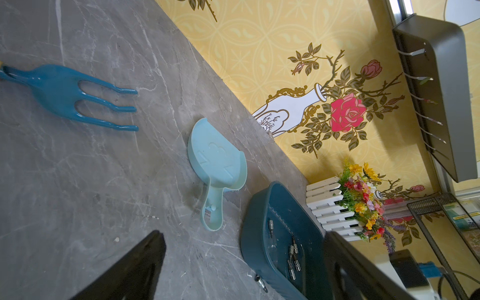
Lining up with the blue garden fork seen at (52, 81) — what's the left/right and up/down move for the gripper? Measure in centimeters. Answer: The move is 21.0 centimeters left and 6.3 centimeters up.
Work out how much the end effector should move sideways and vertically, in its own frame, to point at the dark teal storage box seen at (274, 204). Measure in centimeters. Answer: Aligning the claw with the dark teal storage box seen at (274, 204) in the gripper's frame takes 8.0 centimeters right and 21.6 centimeters down.
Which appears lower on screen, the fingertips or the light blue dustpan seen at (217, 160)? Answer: In the image, the fingertips appear lower than the light blue dustpan seen at (217, 160).
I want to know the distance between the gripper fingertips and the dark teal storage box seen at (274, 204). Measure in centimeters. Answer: 33.4 centimeters away.
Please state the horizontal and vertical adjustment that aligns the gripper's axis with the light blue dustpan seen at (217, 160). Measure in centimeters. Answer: The alignment correction needed for the light blue dustpan seen at (217, 160) in gripper coordinates is 4.9 centimeters left and 9.4 centimeters down.
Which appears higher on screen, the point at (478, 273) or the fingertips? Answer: In the camera image, the fingertips appear higher than the point at (478, 273).
